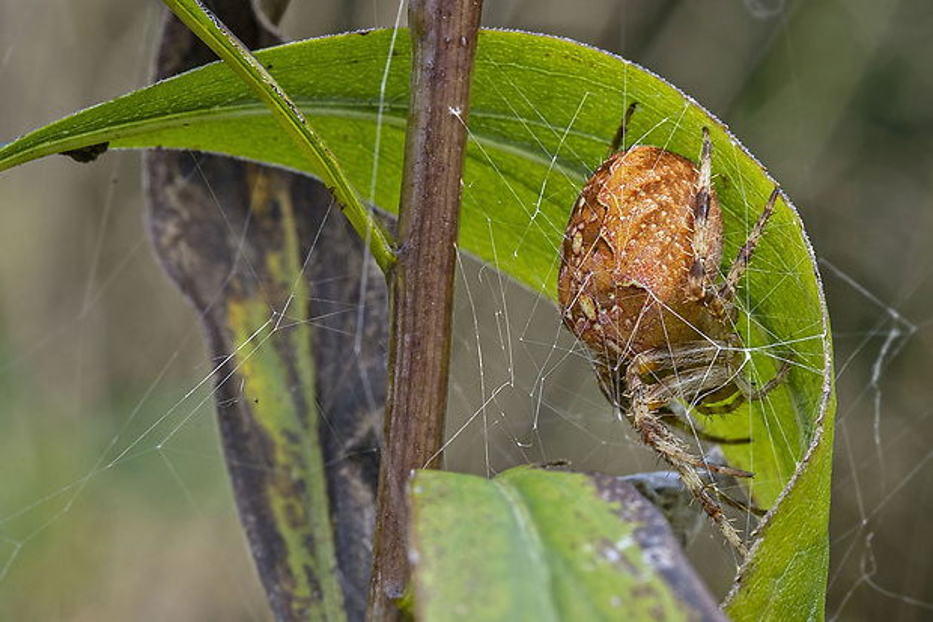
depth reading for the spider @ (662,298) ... 0.071 m
